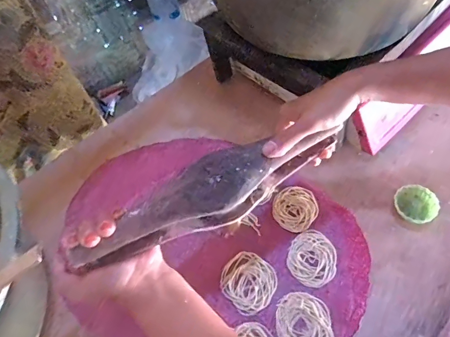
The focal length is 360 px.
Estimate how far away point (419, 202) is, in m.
0.54
